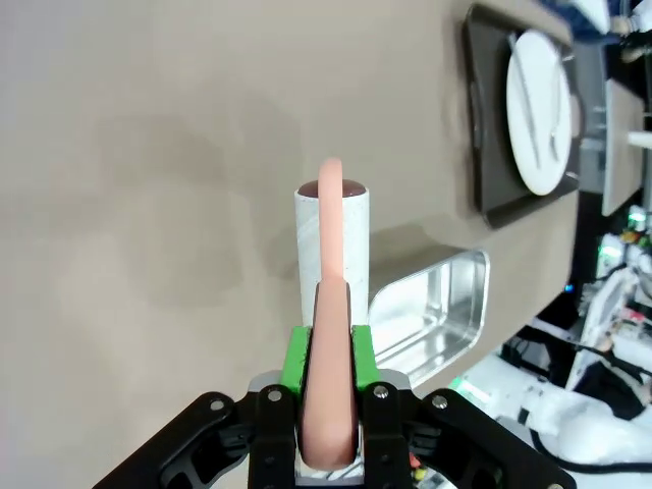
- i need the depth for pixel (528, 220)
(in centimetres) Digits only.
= 54.9
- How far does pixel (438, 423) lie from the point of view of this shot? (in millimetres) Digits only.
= 94
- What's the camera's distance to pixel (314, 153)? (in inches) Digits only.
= 11.9
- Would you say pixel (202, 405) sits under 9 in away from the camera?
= yes
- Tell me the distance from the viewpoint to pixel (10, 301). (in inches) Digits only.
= 7.5
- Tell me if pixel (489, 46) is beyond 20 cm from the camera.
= yes
